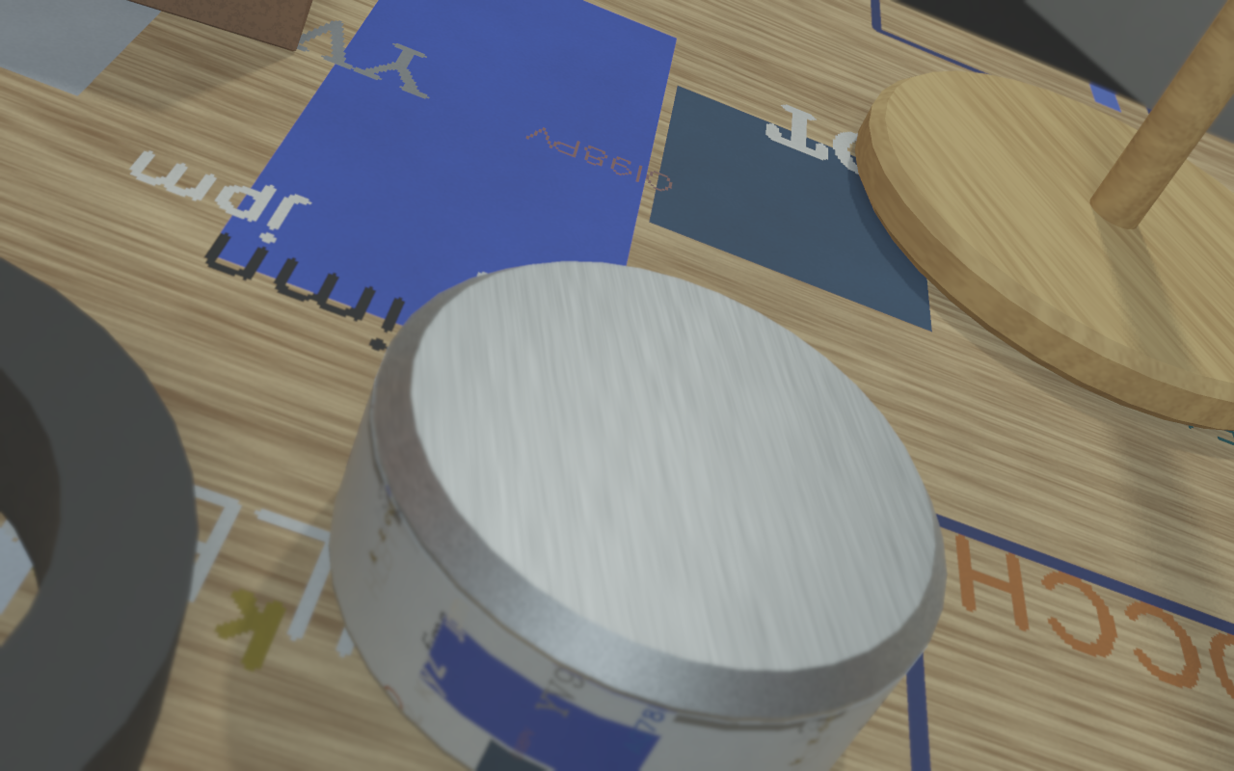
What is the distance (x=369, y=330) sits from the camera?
0.239 metres

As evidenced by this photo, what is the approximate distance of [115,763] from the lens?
5.78 inches

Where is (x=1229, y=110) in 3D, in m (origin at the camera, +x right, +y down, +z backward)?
(1.397, -0.628, -3.140)

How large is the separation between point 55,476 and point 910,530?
0.113 metres

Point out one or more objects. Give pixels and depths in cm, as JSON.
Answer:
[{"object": "can", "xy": [628, 531], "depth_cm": 17.3}]

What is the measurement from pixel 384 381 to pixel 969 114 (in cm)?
23.5

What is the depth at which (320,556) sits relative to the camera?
199 millimetres

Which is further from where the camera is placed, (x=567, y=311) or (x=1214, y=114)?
(x=1214, y=114)

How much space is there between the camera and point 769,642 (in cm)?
16.8

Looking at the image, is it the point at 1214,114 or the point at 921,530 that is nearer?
the point at 921,530

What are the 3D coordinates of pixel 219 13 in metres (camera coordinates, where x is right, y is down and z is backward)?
(-0.084, -0.079, -0.291)

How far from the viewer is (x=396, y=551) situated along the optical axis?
171 millimetres

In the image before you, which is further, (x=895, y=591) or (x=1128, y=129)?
(x=1128, y=129)

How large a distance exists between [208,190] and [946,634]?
0.153 metres

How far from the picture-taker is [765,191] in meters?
0.327

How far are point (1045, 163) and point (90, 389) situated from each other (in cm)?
26.7

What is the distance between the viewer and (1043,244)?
32.6 centimetres

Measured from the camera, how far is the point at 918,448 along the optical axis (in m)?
0.271
